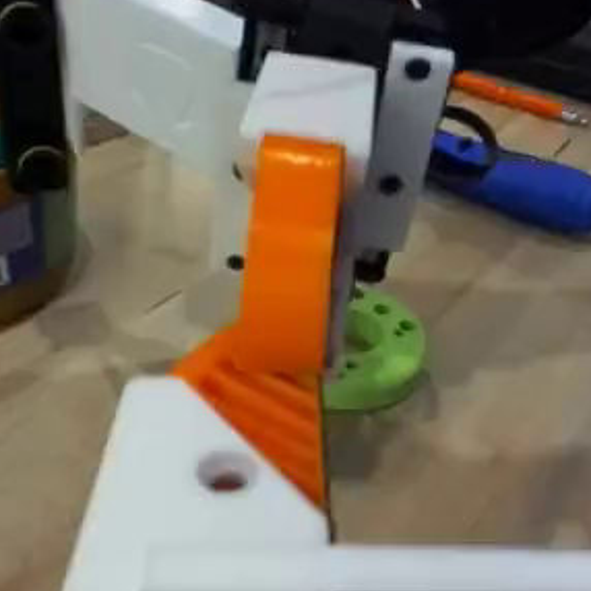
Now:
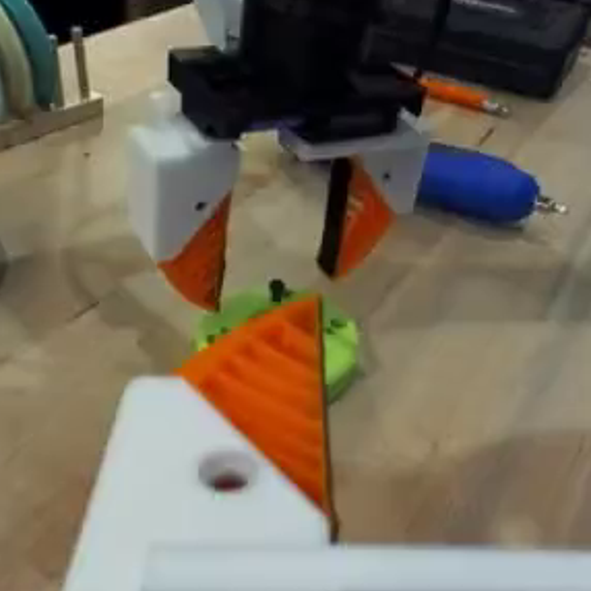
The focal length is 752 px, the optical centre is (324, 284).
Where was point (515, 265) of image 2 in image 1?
[588, 276]
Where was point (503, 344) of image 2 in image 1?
[572, 354]
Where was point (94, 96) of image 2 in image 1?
hidden
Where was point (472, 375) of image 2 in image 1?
[539, 384]
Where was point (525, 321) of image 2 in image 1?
out of view
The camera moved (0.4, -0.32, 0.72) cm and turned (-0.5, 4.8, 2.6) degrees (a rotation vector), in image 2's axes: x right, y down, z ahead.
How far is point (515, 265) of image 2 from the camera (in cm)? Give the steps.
Same point in image 1: (588, 276)
Lens distortion: small
With the camera's turn undone = (588, 276) rotated by (0.5, -4.8, -2.6) degrees = (518, 259)
Parallax in y = 259 - 265 = -6 px, too small to triangulate
Estimated depth ≈ 51.8 cm
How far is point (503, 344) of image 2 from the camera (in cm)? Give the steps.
Same point in image 1: (572, 354)
Lens distortion: small
With the camera's turn undone = (572, 354) rotated by (0.5, -4.8, -2.6) degrees = (506, 336)
Parallax in y = 336 - 344 = -8 px, too small to triangulate
Estimated depth ≈ 44.8 cm
